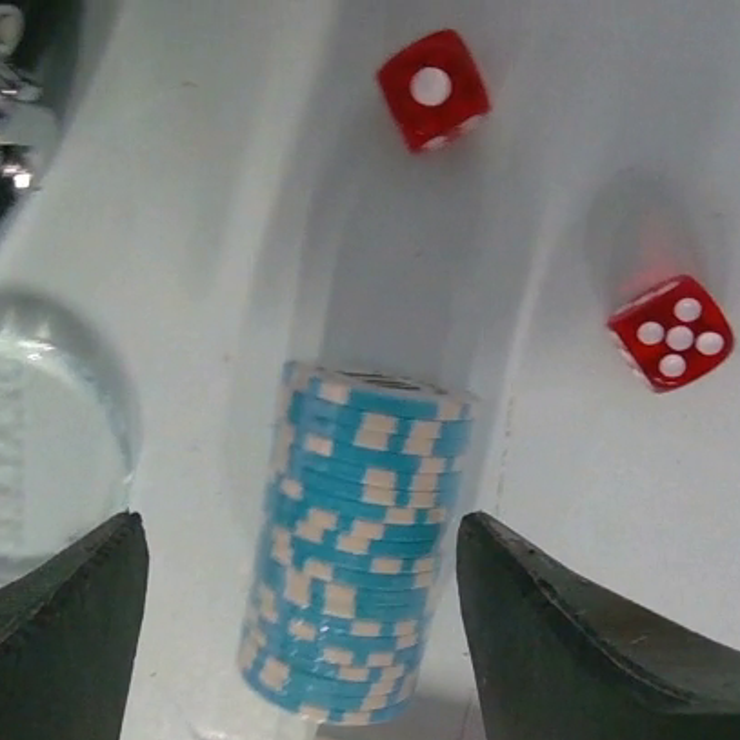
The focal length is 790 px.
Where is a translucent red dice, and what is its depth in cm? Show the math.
Position in the image: (431, 77)
Endpoints: (411, 45), (457, 136)
Apparent span = sqrt((457 - 411)**2 + (136 - 45)**2) = 102 px
True span ~ 1.8 cm
Distance = focal length * true span / apparent span = 790 * 1.8 / 102 = 13.9 cm
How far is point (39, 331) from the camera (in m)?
0.189
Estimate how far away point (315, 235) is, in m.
0.173
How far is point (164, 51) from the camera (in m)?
0.170
